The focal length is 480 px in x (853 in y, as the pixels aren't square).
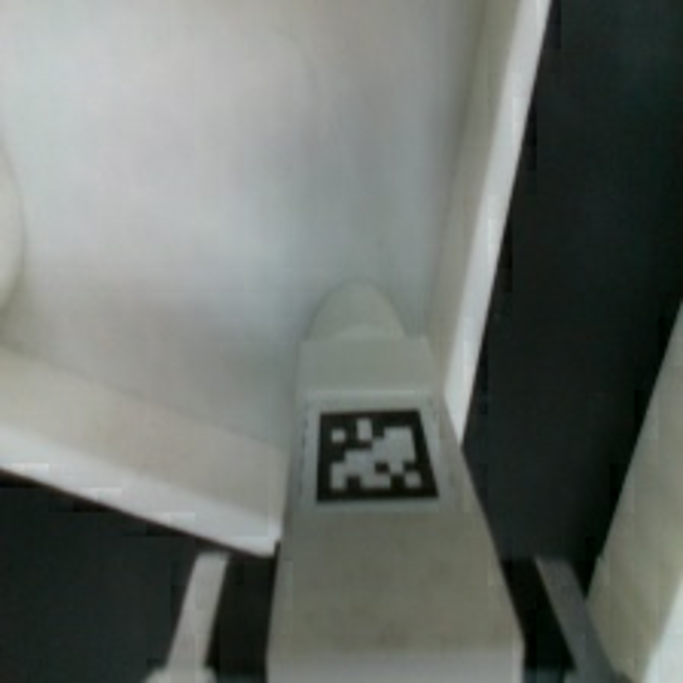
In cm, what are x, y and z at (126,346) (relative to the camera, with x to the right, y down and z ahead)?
(-6.6, 0.2, 14.4)

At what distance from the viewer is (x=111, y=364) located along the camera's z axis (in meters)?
0.14

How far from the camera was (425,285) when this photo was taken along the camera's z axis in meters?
0.14

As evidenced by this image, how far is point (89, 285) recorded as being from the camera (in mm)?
141

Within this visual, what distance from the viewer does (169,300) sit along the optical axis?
14.3 centimetres

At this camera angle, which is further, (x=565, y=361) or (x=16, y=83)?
(x=565, y=361)

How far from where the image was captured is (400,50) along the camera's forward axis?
0.13 meters

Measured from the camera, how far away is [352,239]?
142mm

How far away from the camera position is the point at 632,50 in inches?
5.43

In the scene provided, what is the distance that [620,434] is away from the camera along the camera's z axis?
0.16 metres

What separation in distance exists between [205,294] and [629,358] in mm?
133

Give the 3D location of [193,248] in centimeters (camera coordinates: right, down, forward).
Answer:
(-4.4, -1.4, 14.0)

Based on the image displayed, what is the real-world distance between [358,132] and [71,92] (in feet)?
0.26

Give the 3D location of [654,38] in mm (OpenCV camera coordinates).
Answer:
(88, -48, 137)

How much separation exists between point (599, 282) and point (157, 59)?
0.442ft

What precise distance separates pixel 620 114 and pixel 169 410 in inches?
5.63

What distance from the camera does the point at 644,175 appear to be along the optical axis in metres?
0.14

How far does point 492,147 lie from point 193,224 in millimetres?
83

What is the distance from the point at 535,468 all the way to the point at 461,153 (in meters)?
0.07

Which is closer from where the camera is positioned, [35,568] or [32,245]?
[32,245]
